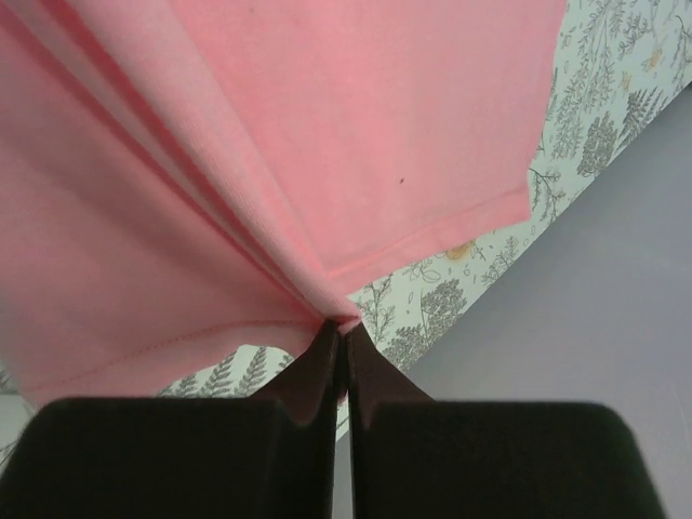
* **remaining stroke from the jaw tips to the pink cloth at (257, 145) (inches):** 2.3
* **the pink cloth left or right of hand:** left
